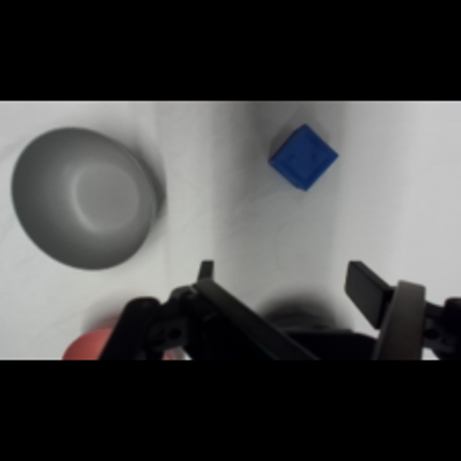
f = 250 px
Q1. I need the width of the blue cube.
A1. 5.9 centimetres

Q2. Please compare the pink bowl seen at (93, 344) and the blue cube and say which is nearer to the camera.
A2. the blue cube

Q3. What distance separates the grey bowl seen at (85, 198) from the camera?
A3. 35.7 centimetres

